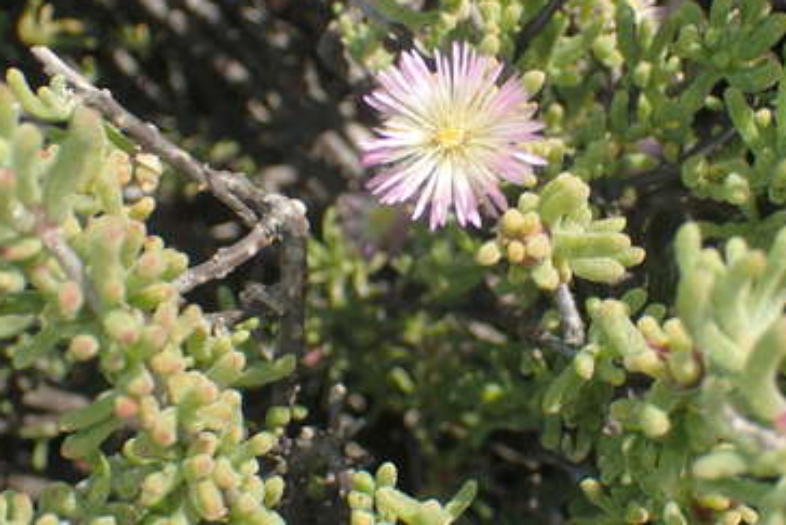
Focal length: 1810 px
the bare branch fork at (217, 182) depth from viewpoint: 22.6 centimeters
